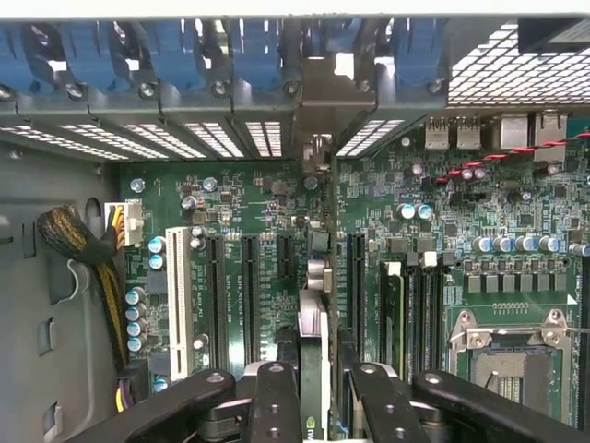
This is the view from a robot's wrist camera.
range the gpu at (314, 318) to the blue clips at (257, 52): 94 mm.
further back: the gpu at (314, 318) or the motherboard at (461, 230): The motherboard.
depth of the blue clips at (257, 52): 89 mm.
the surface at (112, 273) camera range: 193 mm.
